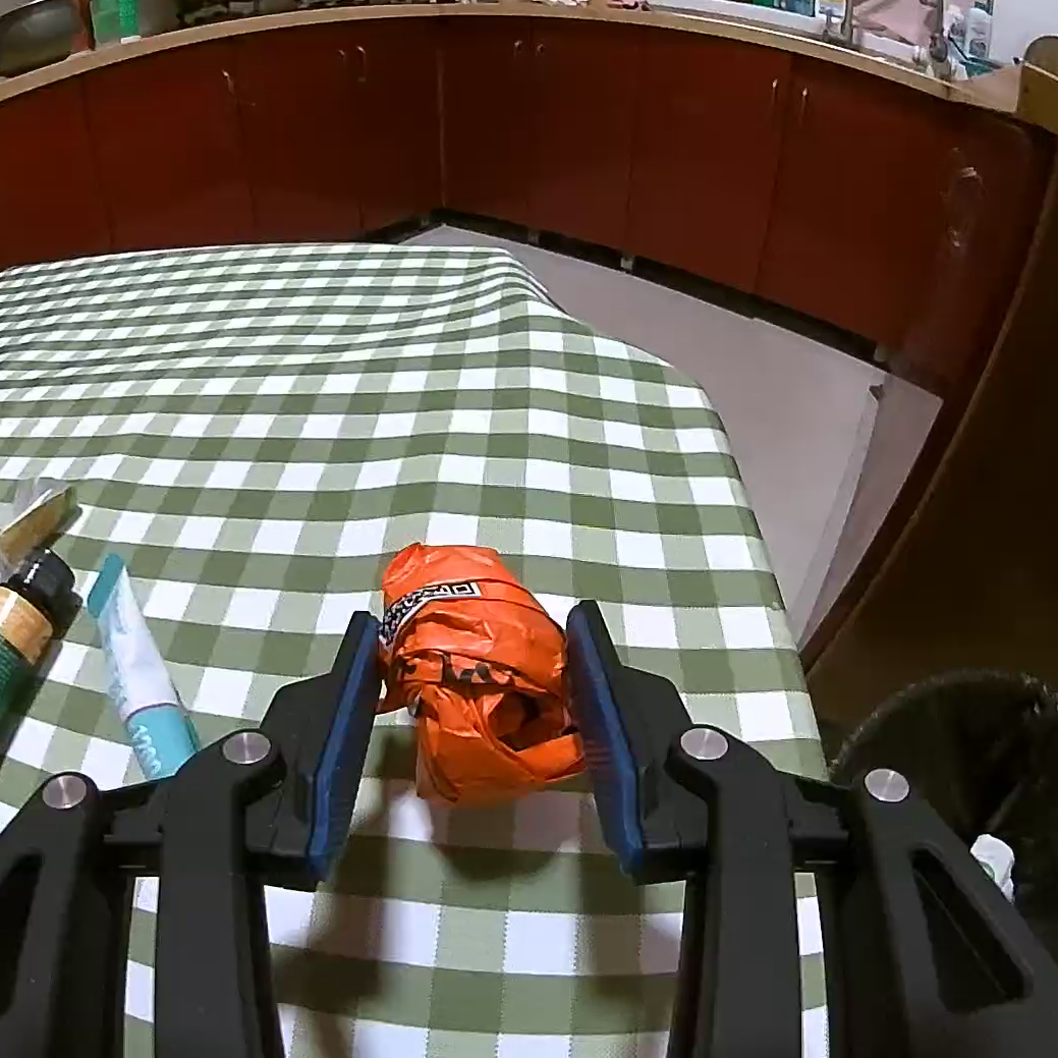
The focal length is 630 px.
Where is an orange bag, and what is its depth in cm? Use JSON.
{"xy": [471, 651], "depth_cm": 10.3}
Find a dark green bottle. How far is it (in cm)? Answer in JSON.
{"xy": [31, 609], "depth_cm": 14.9}
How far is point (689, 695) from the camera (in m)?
0.147
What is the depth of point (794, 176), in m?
1.247
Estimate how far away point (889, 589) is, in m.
0.506
